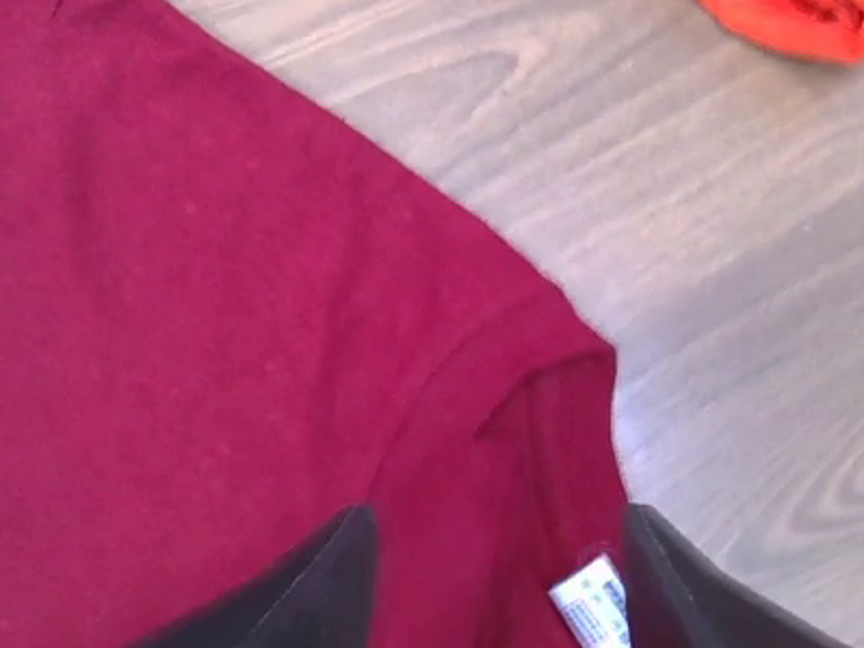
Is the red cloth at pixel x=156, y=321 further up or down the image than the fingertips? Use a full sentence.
In the image, the red cloth at pixel x=156, y=321 appears further up.

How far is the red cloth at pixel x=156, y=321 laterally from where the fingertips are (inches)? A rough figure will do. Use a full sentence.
The off-center distance of the red cloth at pixel x=156, y=321 from the gripper centerline is 4in left.

